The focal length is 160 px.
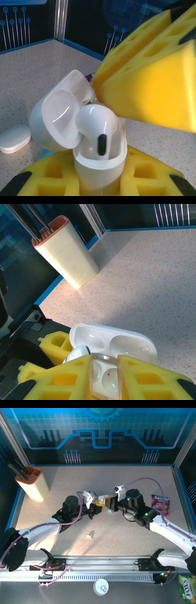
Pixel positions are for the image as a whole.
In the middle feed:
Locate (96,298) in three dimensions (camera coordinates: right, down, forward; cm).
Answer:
(-0.6, -1.1, 51.1)

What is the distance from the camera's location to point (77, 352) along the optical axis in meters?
0.10

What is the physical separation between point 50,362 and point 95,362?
0.05 m

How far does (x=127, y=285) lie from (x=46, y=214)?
0.46m

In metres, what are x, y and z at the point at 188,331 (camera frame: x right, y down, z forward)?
(0.181, 0.059, 0.313)

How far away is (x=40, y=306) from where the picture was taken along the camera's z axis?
0.65m

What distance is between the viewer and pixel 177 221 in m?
0.54

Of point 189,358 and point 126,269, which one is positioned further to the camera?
point 126,269

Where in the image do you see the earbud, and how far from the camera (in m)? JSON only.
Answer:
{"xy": [78, 352], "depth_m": 0.099}

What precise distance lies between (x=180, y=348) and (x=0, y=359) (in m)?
0.30

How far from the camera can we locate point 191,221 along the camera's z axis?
510 mm

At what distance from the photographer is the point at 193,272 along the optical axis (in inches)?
15.29

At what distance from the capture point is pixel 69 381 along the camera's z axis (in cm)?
7.2

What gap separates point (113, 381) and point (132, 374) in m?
0.04

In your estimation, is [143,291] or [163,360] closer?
[163,360]

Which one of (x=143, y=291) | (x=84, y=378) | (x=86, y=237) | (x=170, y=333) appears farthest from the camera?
(x=86, y=237)

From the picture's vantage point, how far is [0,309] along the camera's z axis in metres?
0.11

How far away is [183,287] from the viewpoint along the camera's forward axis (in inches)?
14.89
